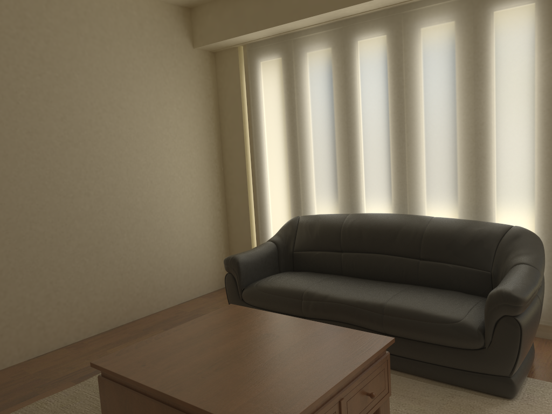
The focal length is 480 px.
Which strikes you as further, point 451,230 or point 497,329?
point 451,230

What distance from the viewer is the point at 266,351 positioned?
2.45 meters

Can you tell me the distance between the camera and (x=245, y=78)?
5081mm

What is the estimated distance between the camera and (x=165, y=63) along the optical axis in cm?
469

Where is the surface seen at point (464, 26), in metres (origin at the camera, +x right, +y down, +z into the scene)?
(1.41, -1.35, 3.57)

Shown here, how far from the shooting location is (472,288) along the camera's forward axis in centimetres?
334

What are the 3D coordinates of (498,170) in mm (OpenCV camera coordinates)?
(1656, -270, 3552)

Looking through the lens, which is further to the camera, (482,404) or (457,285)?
(457,285)

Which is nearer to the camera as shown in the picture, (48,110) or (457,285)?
(457,285)

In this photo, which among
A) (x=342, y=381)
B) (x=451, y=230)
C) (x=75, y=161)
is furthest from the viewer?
(x=75, y=161)

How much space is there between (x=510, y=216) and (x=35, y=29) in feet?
12.8

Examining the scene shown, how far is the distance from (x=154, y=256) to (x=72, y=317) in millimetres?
944

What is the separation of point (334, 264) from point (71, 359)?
2207 millimetres

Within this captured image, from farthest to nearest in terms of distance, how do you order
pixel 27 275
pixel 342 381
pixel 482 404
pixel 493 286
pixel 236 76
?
pixel 236 76
pixel 27 275
pixel 493 286
pixel 482 404
pixel 342 381

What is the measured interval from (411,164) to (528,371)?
69.5 inches

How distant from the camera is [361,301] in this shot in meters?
3.26

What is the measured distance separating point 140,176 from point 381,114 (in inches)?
89.2

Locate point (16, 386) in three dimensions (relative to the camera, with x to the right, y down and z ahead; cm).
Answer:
(-179, 123, 329)

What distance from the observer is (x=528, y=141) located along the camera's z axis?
3406 millimetres

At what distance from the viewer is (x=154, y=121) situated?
4.61 metres

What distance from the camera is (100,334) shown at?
418cm

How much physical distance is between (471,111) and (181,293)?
10.5 ft

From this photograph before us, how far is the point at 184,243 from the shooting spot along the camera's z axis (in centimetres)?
494
